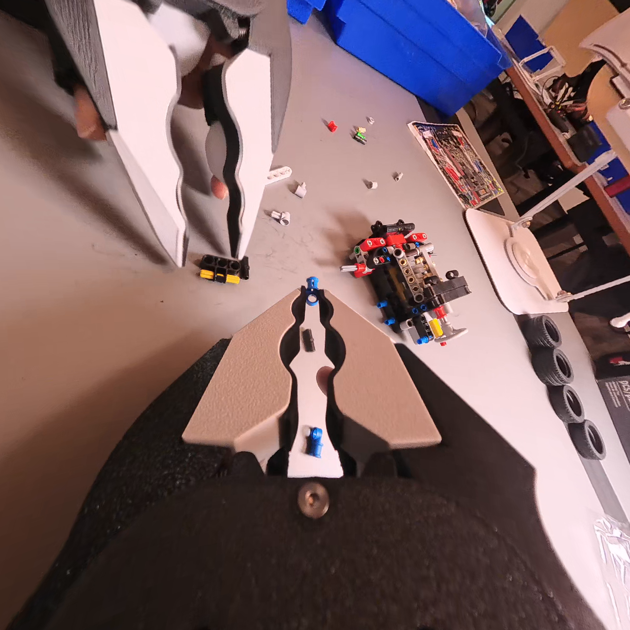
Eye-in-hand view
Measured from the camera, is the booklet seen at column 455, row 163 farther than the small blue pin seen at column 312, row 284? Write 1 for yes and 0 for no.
1
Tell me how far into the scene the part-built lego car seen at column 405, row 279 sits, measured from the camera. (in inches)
8.6
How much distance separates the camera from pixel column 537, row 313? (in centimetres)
37.7
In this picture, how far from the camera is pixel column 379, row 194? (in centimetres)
29.5
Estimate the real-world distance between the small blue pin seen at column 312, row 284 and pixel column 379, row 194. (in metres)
0.202
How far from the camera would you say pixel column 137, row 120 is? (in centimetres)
10.8
